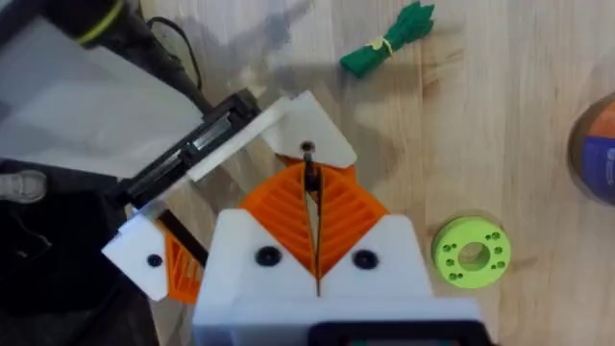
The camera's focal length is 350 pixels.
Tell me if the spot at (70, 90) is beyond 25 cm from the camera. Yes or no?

no

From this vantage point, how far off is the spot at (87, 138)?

Looks like 15.7 cm.

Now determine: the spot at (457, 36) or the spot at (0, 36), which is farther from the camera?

The spot at (457, 36) sits farther back.

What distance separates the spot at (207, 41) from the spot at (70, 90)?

roughly 26.0 cm

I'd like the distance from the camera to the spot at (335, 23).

It's 36.7 cm away.

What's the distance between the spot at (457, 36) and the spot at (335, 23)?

It's about 12.9 cm.

